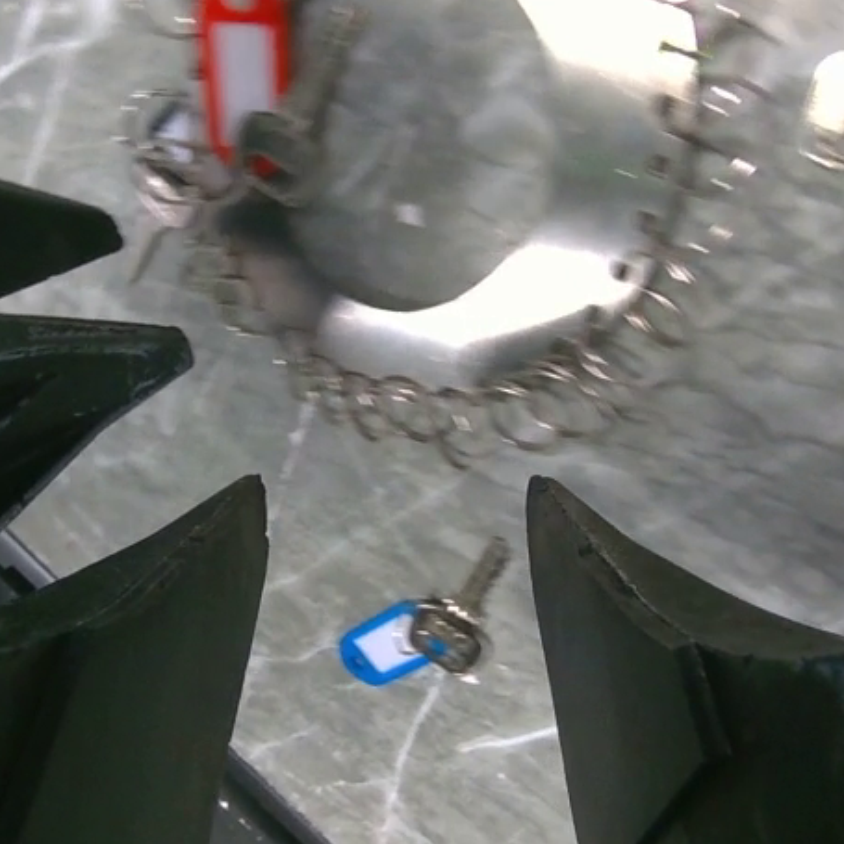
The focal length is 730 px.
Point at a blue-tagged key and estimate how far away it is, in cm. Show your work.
Location: (379, 655)
Endpoints: (372, 617), (401, 675)
Span in the image = sqrt((401 - 372)^2 + (675 - 617)^2) = 65 px
Physical span ≈ 2.2 cm
Depth = focal length * physical span / span in the image = 730 * 2.2 / 65 = 24.7 cm
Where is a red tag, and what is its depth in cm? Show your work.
Location: (243, 39)
Endpoints: (201, 67), (290, 67)
Span in the image = 290 - 201 = 89 px
Physical span ≈ 2.3 cm
Depth = focal length * physical span / span in the image = 730 * 2.3 / 89 = 18.9 cm
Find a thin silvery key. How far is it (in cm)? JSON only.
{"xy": [281, 147], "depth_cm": 19.4}
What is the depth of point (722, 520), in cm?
17.1
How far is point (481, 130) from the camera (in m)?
0.170
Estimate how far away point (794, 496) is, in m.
0.160
